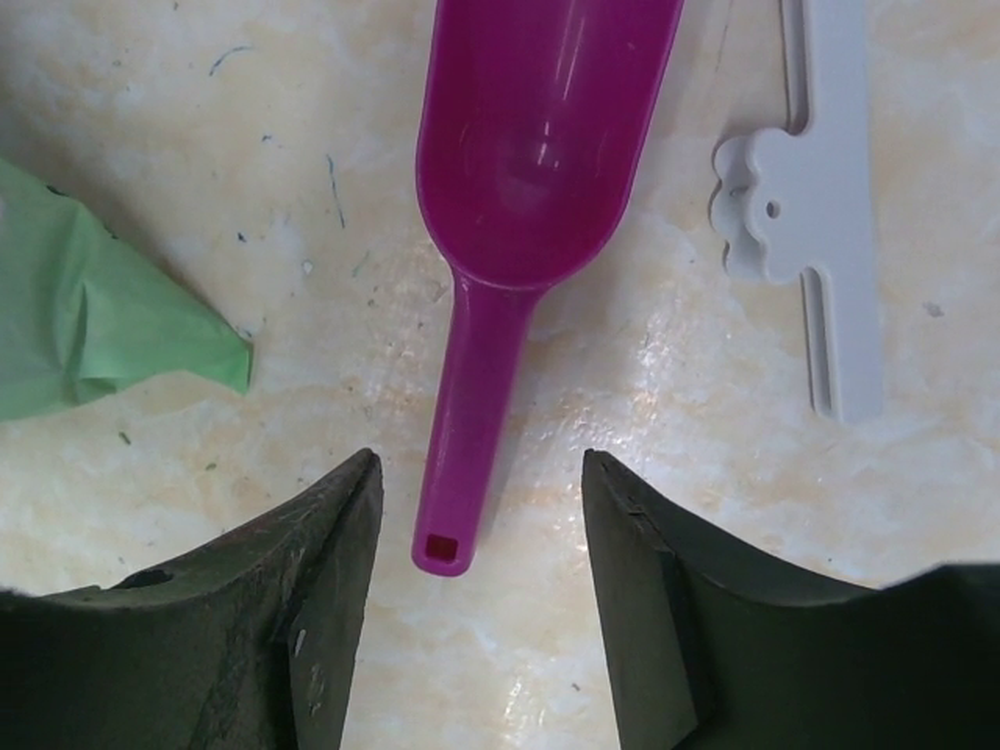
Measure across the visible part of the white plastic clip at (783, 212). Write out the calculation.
Physical span: about 4.7 cm
Endpoints: (710, 216), (870, 209)
Apparent span = sqrt((870 - 710)^2 + (216 - 209)^2) = 160 px
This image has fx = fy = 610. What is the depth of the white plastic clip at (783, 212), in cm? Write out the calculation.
Depth = focal length * physical span / apparent span = 610 * 4.7 / 160 = 17.9 cm
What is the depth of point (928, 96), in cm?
18.3
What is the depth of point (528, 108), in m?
0.17
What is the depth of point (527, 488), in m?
0.23
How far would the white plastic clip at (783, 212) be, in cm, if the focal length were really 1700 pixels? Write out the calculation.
Depth = focal length * physical span / apparent span = 1700 * 4.7 / 160 = 49.9 cm
